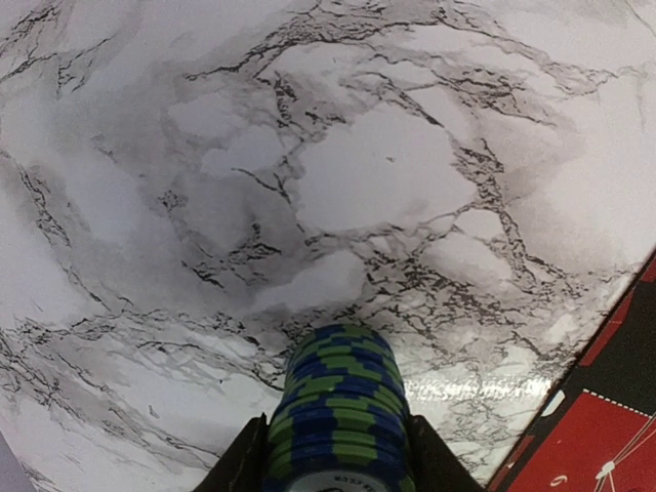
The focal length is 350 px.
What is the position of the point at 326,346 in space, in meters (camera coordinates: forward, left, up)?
(0.105, 0.003, -0.029)

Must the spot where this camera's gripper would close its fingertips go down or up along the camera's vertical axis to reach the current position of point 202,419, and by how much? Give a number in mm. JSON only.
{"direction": "down", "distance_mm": 21}

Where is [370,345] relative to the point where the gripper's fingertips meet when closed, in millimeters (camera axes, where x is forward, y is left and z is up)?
(15, -11, 23)

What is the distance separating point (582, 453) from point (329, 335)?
17.1 centimetres

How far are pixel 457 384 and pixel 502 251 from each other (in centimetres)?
5.7

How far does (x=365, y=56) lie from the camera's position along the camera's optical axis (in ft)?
0.315

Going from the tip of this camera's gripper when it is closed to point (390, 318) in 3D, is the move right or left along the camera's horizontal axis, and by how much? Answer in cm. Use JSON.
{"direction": "right", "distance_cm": 1.9}

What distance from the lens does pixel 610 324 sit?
0.117m

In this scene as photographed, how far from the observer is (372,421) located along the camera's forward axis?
0.079m

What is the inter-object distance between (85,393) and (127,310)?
0.219 feet

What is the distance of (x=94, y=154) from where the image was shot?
104 mm

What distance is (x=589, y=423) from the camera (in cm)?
13.3

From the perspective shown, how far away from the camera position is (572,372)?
0.124 metres

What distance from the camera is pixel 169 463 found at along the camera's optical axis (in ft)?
0.478

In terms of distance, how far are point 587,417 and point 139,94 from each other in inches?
9.65

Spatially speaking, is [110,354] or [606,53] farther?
[110,354]

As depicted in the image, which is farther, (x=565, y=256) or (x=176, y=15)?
(x=565, y=256)

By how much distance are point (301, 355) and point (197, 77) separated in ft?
0.320

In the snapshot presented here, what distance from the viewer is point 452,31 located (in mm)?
93

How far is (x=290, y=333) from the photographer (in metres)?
0.122

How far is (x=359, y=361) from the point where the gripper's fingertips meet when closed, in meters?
0.023

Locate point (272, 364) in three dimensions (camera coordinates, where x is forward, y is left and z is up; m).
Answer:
(0.125, 0.024, -0.042)

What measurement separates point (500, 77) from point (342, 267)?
84mm

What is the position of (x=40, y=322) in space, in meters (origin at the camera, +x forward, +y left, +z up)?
(0.125, 0.144, -0.034)
